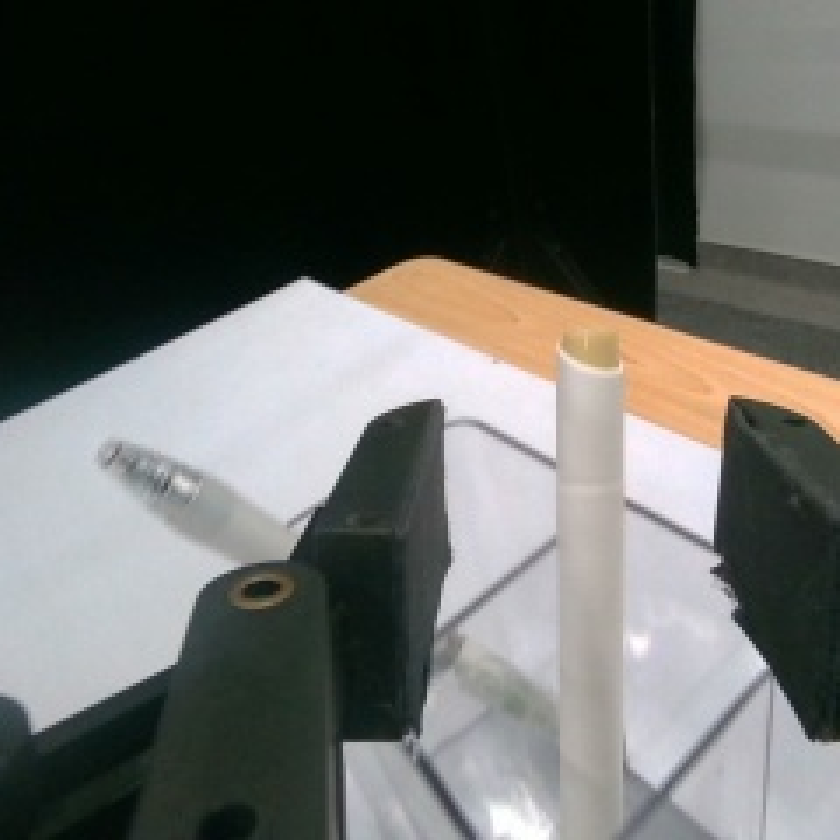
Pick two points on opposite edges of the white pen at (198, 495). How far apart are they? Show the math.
Physical size ~ 1.1 cm
Endpoints: (178, 530), (211, 476)
Apparent size = sqrt((211 - 178)**2 + (530 - 476)**2) = 63 px
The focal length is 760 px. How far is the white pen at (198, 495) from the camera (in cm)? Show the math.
Distance from the camera = focal length * physical size / apparent size = 760 * 1.1 / 63 = 13.3 cm
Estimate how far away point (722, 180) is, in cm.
171.2
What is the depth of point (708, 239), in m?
1.82
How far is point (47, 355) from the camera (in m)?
0.78
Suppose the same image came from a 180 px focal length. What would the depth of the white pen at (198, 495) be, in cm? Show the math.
Distance from the camera = focal length * physical size / apparent size = 180 * 1.1 / 63 = 3.1 cm
